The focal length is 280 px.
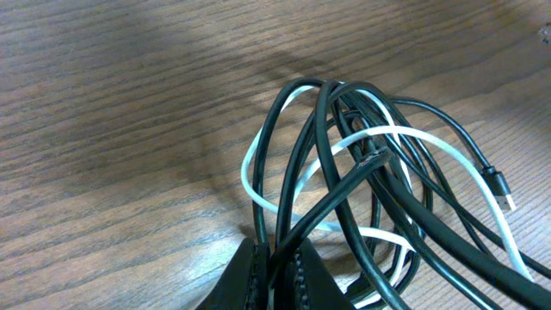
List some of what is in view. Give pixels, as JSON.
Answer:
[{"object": "white cable", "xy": [404, 133]}]

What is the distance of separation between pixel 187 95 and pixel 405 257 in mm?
185

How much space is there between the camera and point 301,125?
18.9cm

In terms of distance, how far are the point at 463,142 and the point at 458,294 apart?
11.6 cm

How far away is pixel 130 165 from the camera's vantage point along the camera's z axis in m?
0.16

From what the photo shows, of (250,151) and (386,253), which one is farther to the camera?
(386,253)

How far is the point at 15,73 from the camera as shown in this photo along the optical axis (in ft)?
0.50

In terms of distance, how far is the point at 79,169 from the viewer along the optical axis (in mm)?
155

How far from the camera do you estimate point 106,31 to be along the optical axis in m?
0.17

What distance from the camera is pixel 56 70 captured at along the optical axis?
0.16 metres

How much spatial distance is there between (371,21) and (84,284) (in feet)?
0.83

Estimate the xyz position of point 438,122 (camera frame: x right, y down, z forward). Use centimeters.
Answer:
(12.5, -2.5, 21.7)

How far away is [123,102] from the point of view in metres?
0.16

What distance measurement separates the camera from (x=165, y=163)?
0.17 meters

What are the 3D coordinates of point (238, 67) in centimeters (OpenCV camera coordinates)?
(-2.5, -5.7, 18.2)

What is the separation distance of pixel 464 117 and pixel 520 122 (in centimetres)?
6.0

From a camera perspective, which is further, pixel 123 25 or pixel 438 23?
pixel 438 23

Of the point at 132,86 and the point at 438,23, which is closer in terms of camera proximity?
the point at 132,86
